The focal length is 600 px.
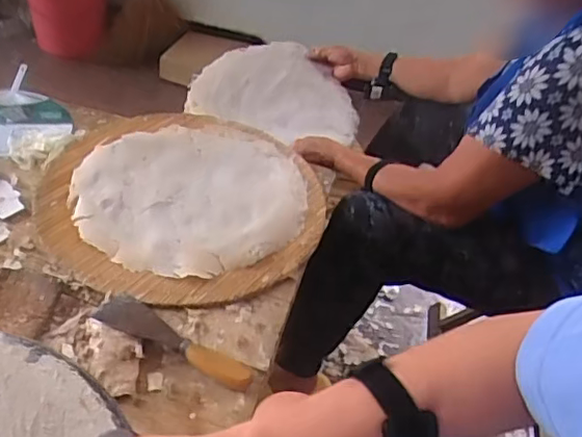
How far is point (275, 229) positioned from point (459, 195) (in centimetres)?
28.8

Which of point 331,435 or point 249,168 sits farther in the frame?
point 249,168

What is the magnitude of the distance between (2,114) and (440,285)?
2.777 ft

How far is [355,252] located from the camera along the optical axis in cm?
98.2

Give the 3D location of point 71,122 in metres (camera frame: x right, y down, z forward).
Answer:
(-0.410, -0.179, 1.073)

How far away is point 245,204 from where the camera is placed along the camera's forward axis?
0.933 m

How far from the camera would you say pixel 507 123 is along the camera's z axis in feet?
2.880

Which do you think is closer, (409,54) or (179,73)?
(409,54)

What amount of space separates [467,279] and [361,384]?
0.630 m

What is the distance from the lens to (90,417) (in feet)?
1.519

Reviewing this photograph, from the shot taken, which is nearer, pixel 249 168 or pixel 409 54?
pixel 249 168

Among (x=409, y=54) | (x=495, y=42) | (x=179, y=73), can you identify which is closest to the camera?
(x=495, y=42)

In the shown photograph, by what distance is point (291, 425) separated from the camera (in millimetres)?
379

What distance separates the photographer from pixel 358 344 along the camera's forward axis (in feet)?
4.667

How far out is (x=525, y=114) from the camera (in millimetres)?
858

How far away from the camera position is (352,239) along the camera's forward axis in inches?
38.34

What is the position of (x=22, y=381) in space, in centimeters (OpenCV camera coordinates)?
(-22.4, 13.6, 47.7)

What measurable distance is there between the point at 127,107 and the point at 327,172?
1809mm

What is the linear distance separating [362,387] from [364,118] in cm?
112.7

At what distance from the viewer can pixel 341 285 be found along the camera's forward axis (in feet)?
3.291

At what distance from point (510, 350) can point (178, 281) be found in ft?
1.600

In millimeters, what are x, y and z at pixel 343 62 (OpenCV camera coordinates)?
(120, -366, 1427)

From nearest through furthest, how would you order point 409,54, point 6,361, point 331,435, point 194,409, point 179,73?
point 331,435 → point 6,361 → point 194,409 → point 409,54 → point 179,73
